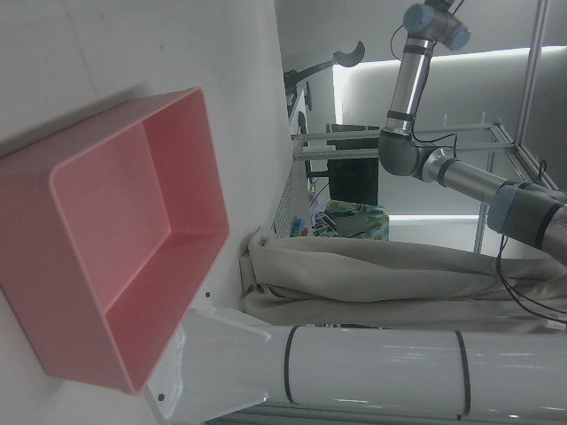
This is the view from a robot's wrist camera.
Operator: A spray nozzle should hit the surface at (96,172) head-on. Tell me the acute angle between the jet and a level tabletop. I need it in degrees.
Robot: 90 deg
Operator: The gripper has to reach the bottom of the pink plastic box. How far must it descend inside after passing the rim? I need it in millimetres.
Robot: 99 mm
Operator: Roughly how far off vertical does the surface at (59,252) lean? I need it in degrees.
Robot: 3 deg
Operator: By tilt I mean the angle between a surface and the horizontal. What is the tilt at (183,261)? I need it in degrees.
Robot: 89 deg
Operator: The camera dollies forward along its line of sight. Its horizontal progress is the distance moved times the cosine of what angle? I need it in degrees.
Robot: 12 deg
